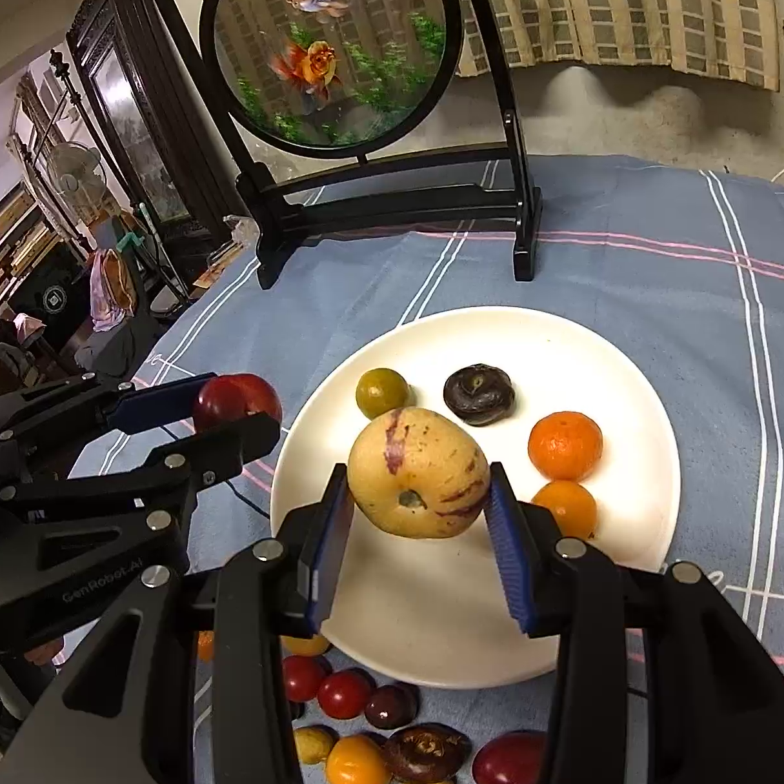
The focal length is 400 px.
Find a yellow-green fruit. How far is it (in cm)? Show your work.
Pixel: (381, 390)
Edges: (356, 400), (405, 380)
Span in the image = √((405 − 356)² + (400 − 380)²) = 53 px
Real span ≈ 3.7 cm
Distance from the camera = focal length × real span ÷ span in the image = 400 × 3.7 ÷ 53 = 27.9 cm
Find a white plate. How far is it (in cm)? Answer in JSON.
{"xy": [421, 612], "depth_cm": 20.0}
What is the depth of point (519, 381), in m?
0.28
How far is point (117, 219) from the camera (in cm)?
138.8
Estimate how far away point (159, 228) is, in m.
1.50
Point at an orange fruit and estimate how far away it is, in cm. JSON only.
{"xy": [564, 446], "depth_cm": 20.5}
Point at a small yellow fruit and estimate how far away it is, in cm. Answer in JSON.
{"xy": [299, 646], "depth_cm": 18.5}
